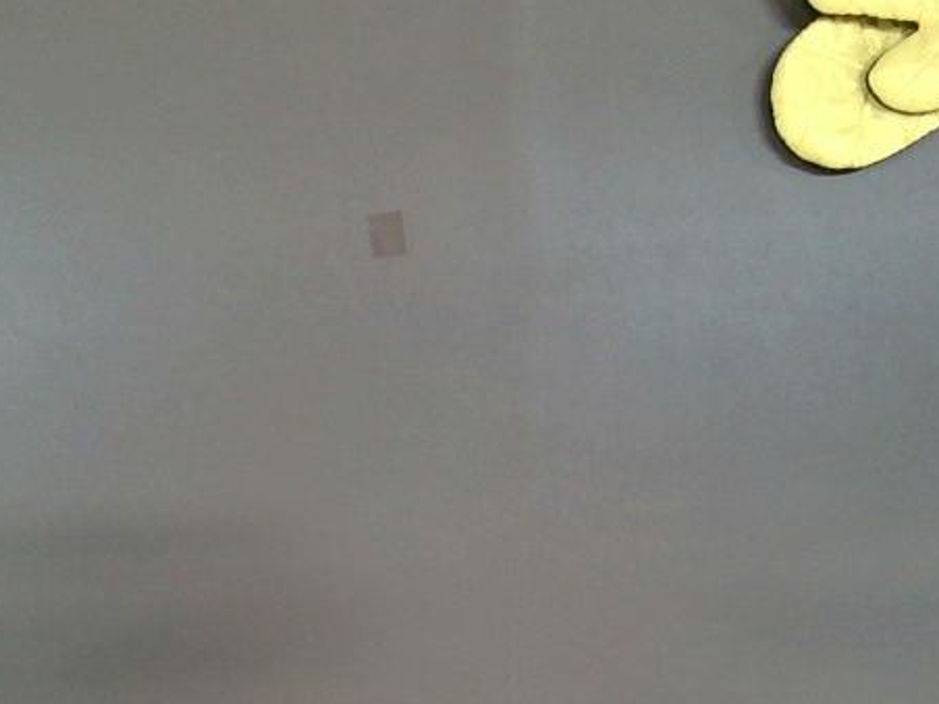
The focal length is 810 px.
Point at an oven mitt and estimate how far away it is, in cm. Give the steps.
Pixel: (832, 121)
Edge pixels: (807, 28), (894, 152)
Apparent size = √((894 - 807)² + (152 - 28)²) = 151 px
Physical size ≈ 9.9 cm
Distance = focal length · physical size / apparent size = 810 · 9.9 / 151 = 53.1 cm
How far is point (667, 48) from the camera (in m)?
0.532
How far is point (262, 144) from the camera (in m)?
0.547
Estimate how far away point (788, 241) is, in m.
0.544
